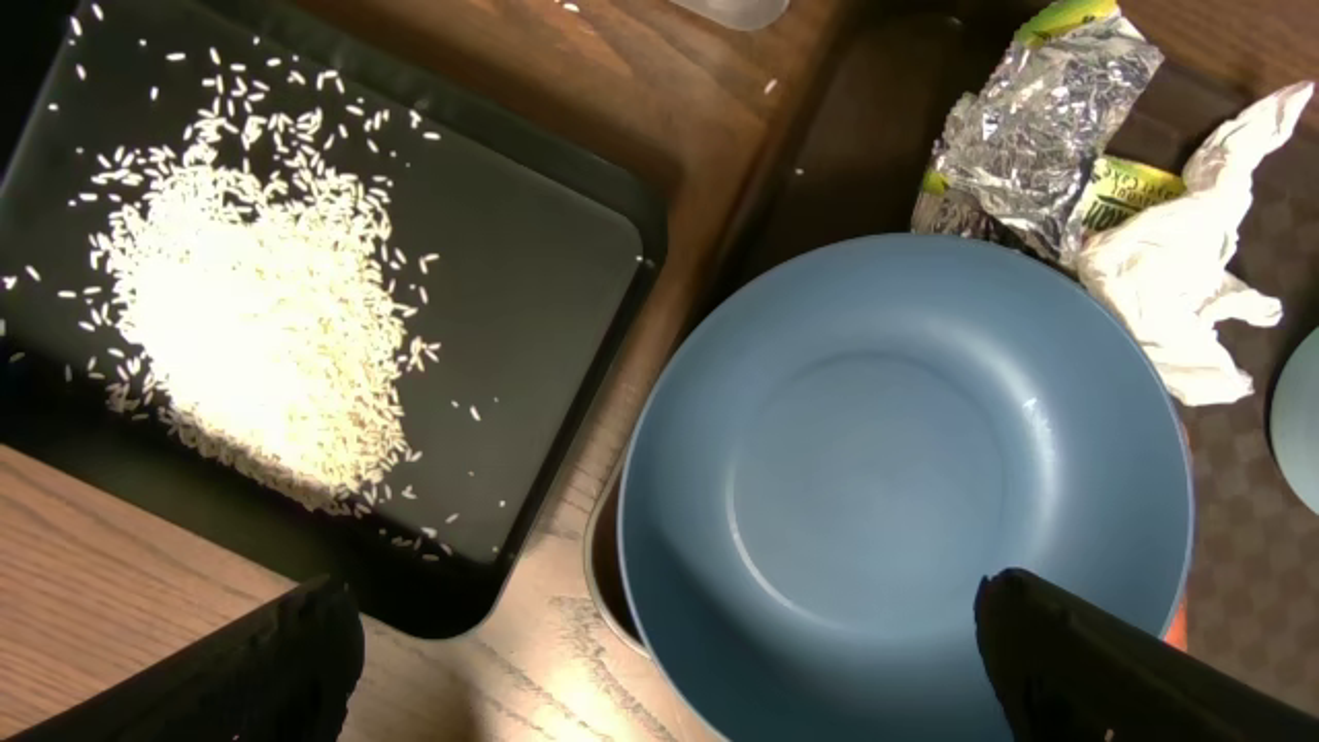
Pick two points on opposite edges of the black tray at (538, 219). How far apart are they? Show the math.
Real span ≈ 19.9 cm
Edge pixels: (160, 514), (376, 51)
Span in pixels = √((376 − 160)² + (514 − 51)²) = 511 px
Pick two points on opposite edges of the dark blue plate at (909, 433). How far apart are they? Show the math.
Real span ≈ 19.7 cm
Edge pixels: (625, 485), (1190, 490)
Span in pixels = √((1190 − 625)² + (490 − 485)²) = 565 px
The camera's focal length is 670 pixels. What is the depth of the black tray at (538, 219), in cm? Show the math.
Depth = focal length × real span ÷ span in pixels = 670 × 19.9 ÷ 511 = 26.1 cm
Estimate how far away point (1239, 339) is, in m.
0.277
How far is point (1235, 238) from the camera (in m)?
0.250
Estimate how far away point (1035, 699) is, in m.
0.084
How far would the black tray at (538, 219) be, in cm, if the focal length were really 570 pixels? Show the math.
Depth = focal length × real span ÷ span in pixels = 570 × 19.9 ÷ 511 = 22.2 cm
